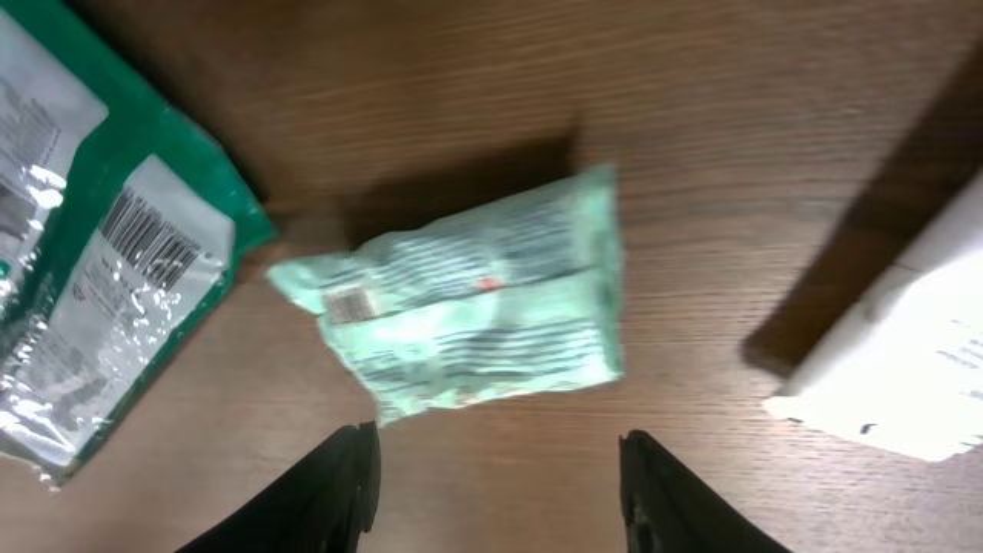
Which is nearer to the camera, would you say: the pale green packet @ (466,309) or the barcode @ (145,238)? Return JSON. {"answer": "pale green packet"}
